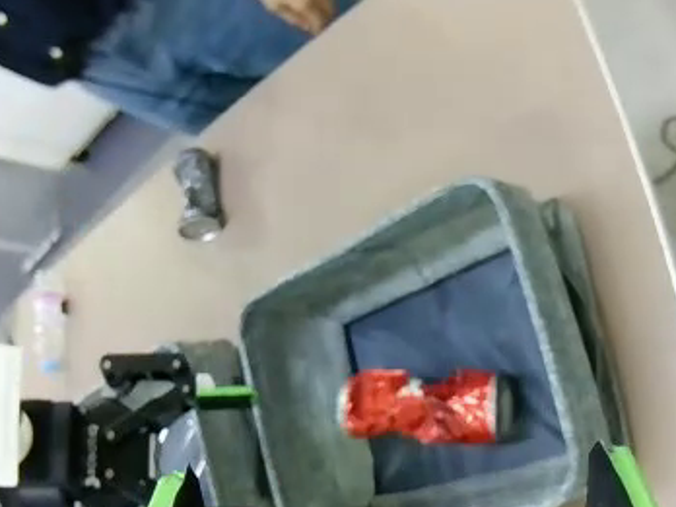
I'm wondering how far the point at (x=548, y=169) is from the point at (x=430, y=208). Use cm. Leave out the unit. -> 12
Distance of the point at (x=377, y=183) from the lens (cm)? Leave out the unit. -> 68
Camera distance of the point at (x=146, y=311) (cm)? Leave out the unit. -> 95
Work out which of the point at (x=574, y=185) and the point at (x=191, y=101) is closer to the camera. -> point at (x=574, y=185)
